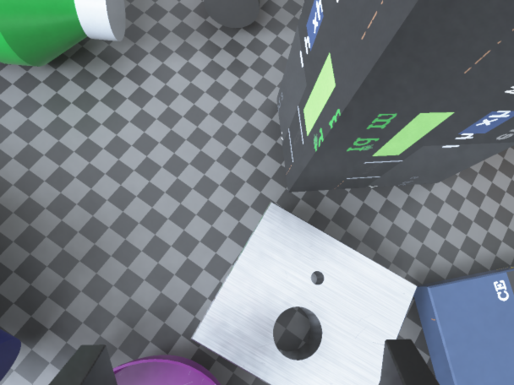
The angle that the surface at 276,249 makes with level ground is 0°.
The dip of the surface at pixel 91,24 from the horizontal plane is 78°.
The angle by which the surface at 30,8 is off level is 61°.
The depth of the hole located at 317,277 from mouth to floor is 12 millimetres.
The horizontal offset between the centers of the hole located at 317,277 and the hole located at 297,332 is 25 millimetres.
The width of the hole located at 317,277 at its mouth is 6 millimetres.
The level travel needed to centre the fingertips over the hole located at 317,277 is 43 millimetres.
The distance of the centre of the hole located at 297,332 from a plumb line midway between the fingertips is 26 millimetres.
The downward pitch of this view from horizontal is 73°.
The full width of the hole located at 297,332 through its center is 22 millimetres.
